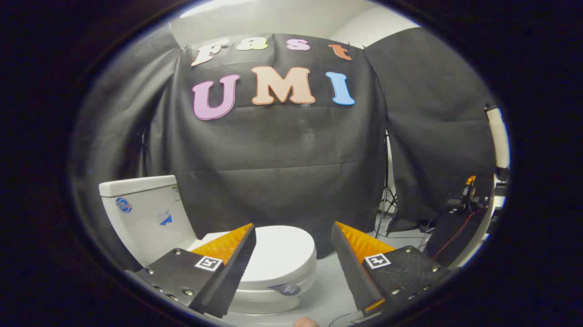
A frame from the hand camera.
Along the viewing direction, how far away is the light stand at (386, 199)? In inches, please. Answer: The light stand at (386, 199) is at a depth of 35 inches.
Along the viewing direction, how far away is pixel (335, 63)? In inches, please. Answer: Pixel (335, 63) is at a depth of 30 inches.
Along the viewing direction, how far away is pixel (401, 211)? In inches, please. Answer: Pixel (401, 211) is at a depth of 33 inches.
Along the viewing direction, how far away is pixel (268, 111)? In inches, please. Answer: Pixel (268, 111) is at a depth of 28 inches.
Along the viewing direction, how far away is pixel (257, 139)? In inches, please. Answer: Pixel (257, 139) is at a depth of 28 inches.
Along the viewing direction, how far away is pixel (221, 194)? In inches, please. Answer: Pixel (221, 194) is at a depth of 28 inches.
